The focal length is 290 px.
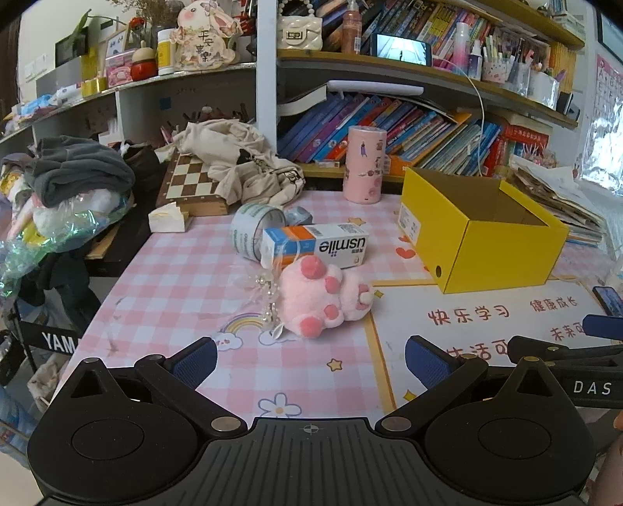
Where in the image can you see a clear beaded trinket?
(265, 290)

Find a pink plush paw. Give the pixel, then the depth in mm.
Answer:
[323, 302], 292 mm

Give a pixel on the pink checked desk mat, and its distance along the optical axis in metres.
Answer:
(168,280), 0.393 metres

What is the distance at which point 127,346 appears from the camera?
0.290m

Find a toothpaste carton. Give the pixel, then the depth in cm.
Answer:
(315, 247), 37.6 cm

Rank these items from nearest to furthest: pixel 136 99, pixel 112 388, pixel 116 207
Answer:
1. pixel 112 388
2. pixel 116 207
3. pixel 136 99

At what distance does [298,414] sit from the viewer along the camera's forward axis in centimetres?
24.5

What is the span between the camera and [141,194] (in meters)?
0.539

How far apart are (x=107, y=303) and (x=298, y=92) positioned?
2.531 feet

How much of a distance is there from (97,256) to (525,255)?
2.350 feet

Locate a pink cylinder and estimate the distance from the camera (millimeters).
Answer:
(365, 169), 581 millimeters

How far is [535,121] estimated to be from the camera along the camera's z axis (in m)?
0.627

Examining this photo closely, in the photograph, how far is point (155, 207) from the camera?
0.512 m

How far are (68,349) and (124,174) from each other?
0.739 m

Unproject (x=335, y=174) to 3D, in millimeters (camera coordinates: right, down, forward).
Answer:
(56, -229, 678)

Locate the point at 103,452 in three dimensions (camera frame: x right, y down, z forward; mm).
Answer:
(-45, 40, 41)

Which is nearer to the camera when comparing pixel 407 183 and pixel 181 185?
pixel 407 183

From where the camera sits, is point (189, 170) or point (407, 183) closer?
point (407, 183)

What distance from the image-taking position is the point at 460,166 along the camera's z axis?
738 mm

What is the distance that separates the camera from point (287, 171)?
60.9cm

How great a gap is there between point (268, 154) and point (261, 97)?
0.132 m

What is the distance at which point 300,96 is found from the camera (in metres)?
0.591
